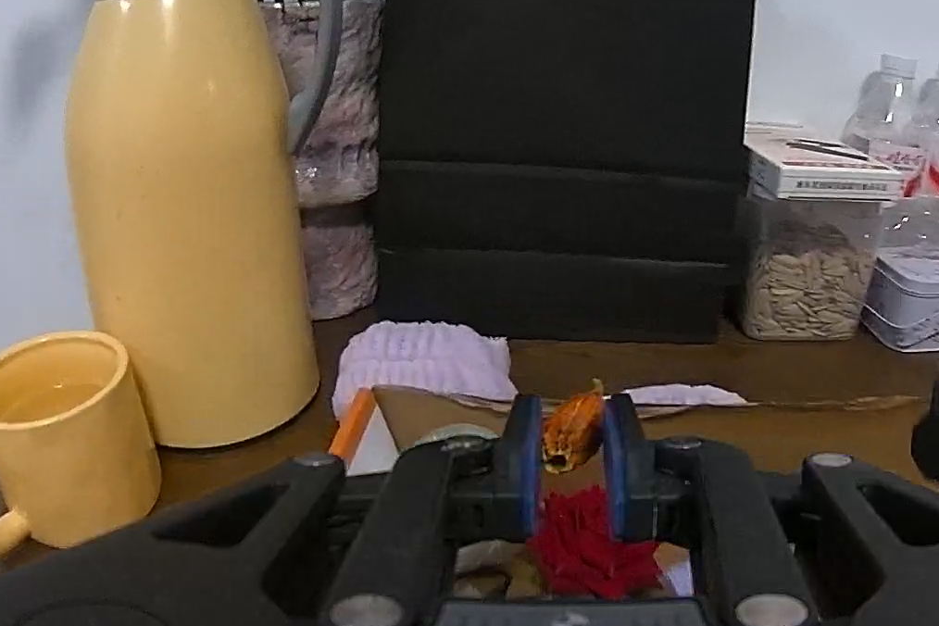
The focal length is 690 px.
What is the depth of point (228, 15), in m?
0.307
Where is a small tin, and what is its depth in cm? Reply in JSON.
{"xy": [928, 308], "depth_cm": 48.9}
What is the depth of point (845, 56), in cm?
55.8
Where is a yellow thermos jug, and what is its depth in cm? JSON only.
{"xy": [187, 183], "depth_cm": 30.1}
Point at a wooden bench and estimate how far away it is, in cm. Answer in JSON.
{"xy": [831, 369], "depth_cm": 47.8}
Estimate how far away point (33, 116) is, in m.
0.537
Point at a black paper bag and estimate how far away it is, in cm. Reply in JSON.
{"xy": [571, 100], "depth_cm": 45.6}
